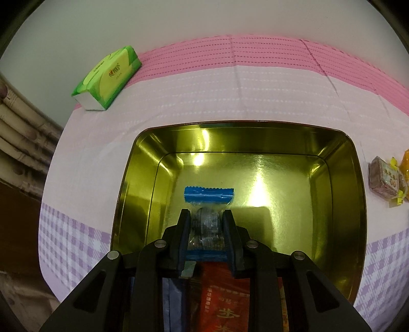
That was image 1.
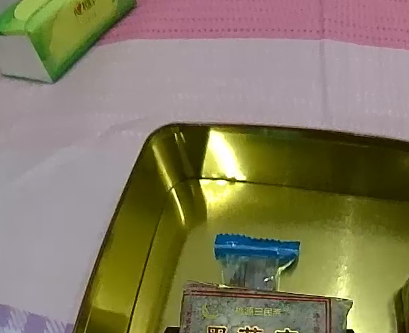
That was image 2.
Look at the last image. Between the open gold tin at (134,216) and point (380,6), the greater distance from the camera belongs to point (380,6).
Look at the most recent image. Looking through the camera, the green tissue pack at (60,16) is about thirty-one centimetres away.
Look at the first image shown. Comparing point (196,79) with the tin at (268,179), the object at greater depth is point (196,79).
